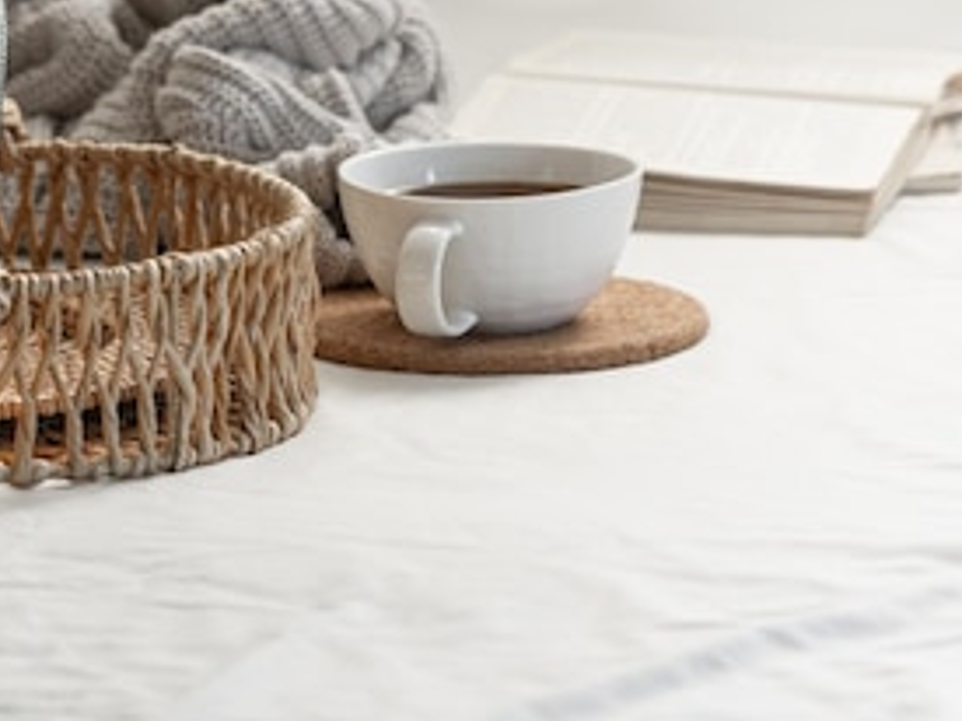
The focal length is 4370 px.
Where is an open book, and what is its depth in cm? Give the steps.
Pixel: (739, 124)
Edge pixels: (467, 103), (956, 145)
Size in the image = √((956 − 467)² + (145 − 103)²) = 491 px
Physical size ≈ 24.7 cm
Depth = focal length × physical size ÷ size in the image = 4370 × 24.7 ÷ 491 = 219.8 cm
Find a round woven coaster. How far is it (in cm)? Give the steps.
Pixel: (561, 348)
Edge pixels: (316, 341), (708, 327)
Size in the image = √((708 − 316)² + (341 − 327)²) = 392 px
Physical size ≈ 16.6 cm
Depth = focal length × physical size ÷ size in the image = 4370 × 16.6 ÷ 392 = 185.1 cm
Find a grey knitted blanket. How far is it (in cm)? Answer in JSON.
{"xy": [78, 40], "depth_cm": 210.9}
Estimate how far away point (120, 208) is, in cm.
191.6
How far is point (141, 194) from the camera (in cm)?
192.5
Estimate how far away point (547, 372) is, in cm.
182.1
